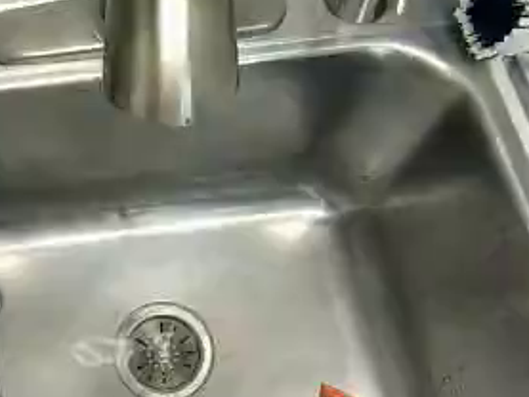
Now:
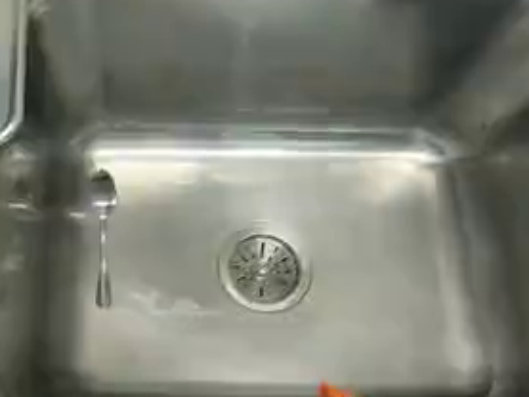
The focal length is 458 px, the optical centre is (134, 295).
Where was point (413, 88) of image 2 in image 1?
[288, 150]
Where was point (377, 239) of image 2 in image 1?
[276, 305]
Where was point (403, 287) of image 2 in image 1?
[308, 354]
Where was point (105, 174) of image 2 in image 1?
out of view
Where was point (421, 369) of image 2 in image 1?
out of view
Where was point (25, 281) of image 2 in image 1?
out of view
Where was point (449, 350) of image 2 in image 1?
out of view
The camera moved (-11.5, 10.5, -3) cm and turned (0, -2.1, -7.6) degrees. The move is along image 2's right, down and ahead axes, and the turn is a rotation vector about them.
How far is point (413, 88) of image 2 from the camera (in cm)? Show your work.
Same point in image 1: (288, 150)
Lens distortion: small
Corrected for the turn = (288, 150) rotated by (0, 2.1, 7.6) degrees = (325, 171)
Shift in x = 325 - 413 = -88 px
Pixels from centre = 325 - 134 = 191 px
Depth = (focal length * move right - pixels from centre * move ahead) / shift = (458 * (-11.5) - 191 * (-3)) / (-88) = (-5267 - (-573)) / (-88) = -4694 / (-88) = 53.3 cm
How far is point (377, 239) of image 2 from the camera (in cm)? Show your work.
Same point in image 1: (276, 305)
Lens distortion: small
Corrected for the turn = (276, 305) rotated by (0, 2.1, 7.6) degrees = (292, 325)
Shift in y = 325 - 239 = 86 px
Pixels from centre = 325 - 295 = 30 px
Depth = (focal length * move down - pixels from centre * move ahead) / shift = (458 * 10.5 - 30 * (-3)) / 86 = (4809 - (-90)) / 86 = 4899 / 86 = 57.0 cm
